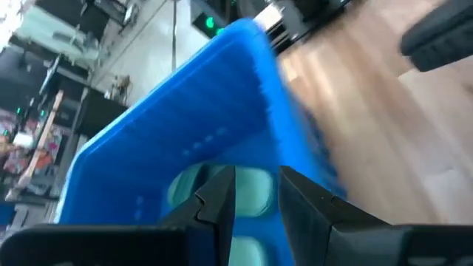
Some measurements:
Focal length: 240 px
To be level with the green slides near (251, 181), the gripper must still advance 25.6 cm.
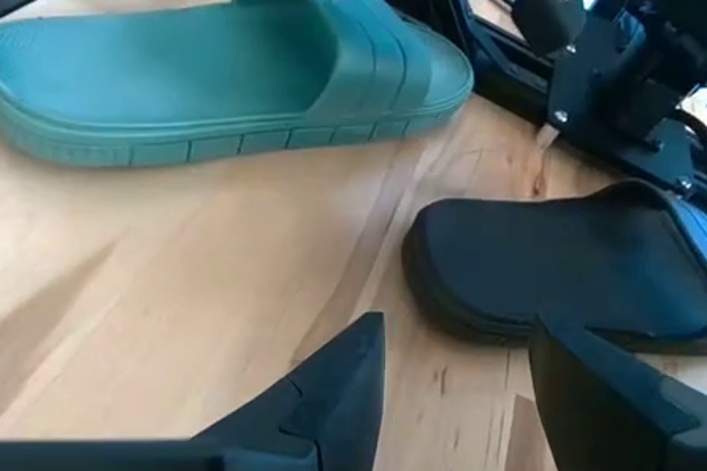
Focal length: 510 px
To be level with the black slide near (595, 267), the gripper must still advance 18.3 cm.
